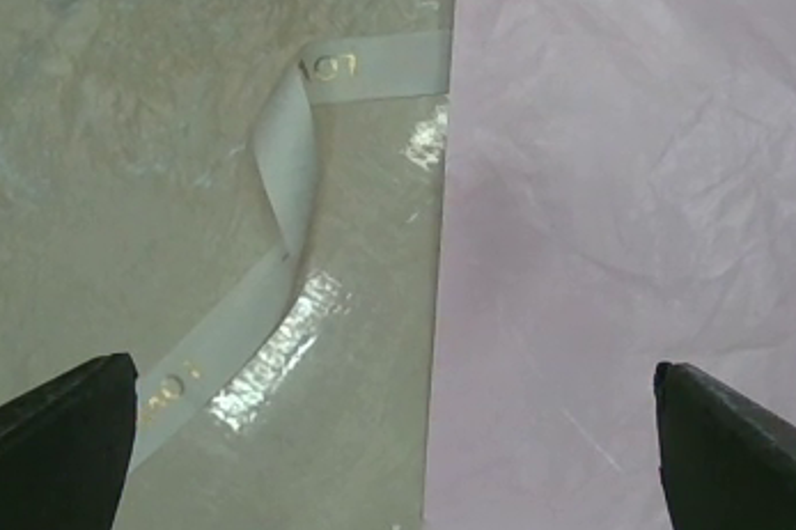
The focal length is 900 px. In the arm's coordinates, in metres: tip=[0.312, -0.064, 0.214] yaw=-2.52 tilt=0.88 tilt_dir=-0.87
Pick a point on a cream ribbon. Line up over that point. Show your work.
Cream ribbon: pixel (285, 191)
Going straight down, the gripper lands at: (455, 314)
Offset right in the picture ≈ -0.062 m
Offset up in the picture ≈ 0.046 m
Picture right, in the arm's axes = (cos(yaw), sin(yaw)) = (cos(-2.52), sin(-2.52)) = (-0.813, -0.582)
Picture up, in the arm's axes = (-sin(yaw), cos(yaw)) = (0.582, -0.813)
Move = offset right × picture right + offset up × picture up = -0.062 × (-0.813, -0.582) + 0.046 × (0.582, -0.813) = (0.077, -0.001) m
New position = tip + move = (0.312, -0.064) + (0.077, -0.001) = (0.389, -0.065) m
Distance to move = √(0.077² + (-0.001)²) = 0.077 m
Lined up before moving (within 0.02 m)? 0.077 ≥ 0.02, so no
